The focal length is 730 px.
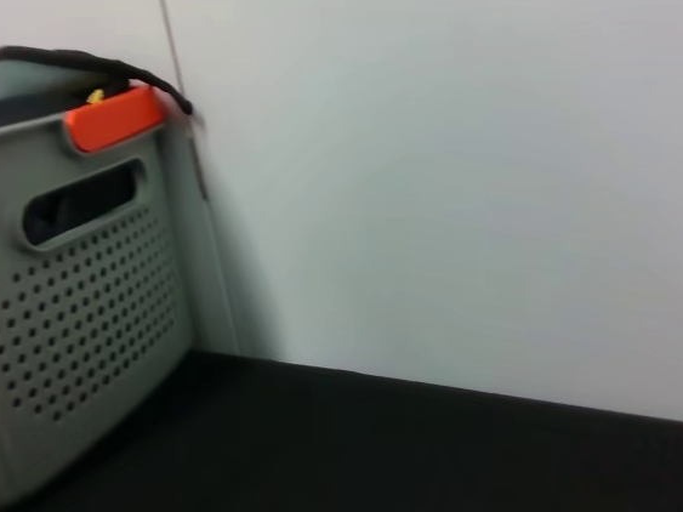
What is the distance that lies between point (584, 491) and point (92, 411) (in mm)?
283

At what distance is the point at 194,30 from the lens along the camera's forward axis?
491 millimetres

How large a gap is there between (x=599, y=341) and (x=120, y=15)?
0.388m

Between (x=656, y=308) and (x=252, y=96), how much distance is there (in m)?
0.276

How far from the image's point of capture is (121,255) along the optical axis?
470 millimetres

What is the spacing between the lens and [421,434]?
0.413 meters

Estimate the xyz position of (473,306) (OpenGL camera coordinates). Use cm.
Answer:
(8.1, -3.1, -45.1)

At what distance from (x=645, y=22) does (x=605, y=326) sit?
0.161 metres

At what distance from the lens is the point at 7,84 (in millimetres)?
466

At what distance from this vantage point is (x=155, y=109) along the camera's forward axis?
49.3 cm

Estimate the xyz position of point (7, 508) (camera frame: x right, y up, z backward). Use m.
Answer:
(-0.179, -0.136, -0.397)

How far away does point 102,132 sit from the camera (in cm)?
42.9

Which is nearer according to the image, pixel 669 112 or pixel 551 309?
pixel 669 112

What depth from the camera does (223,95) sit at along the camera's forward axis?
1.625 feet

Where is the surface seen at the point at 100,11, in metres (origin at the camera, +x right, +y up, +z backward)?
(-0.173, 0.175, -0.537)

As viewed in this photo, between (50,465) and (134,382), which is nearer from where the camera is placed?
(50,465)

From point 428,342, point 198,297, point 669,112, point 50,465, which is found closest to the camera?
point 669,112

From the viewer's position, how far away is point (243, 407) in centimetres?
47.7

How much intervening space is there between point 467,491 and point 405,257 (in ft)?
0.516

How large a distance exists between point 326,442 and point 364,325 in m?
0.104

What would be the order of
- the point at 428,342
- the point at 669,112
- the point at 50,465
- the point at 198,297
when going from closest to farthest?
the point at 669,112 < the point at 50,465 < the point at 428,342 < the point at 198,297

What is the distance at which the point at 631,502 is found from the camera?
13.15 inches

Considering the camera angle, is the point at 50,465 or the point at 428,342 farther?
the point at 428,342
